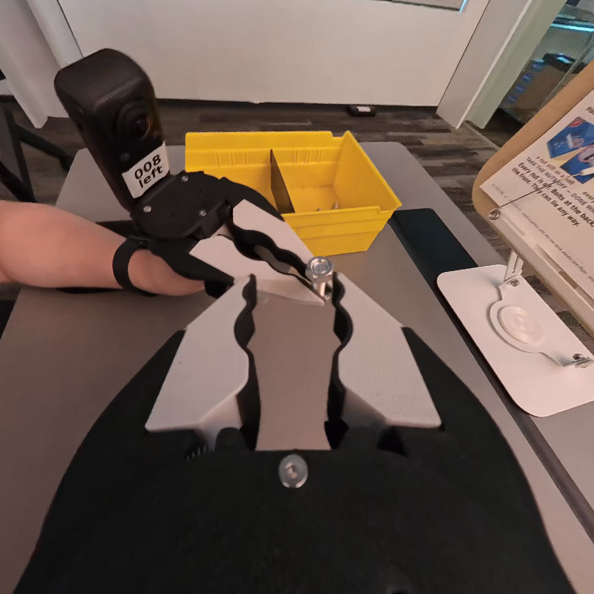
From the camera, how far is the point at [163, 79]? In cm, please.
~206.4 cm.
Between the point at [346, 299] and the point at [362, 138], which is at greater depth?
The point at [362, 138].
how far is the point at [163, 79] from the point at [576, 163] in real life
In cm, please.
~283.0 cm.
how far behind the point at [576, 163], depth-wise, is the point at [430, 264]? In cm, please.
~18.9 cm.
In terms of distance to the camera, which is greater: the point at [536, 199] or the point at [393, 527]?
The point at [536, 199].
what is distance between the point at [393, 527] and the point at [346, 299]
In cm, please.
~7.7 cm.
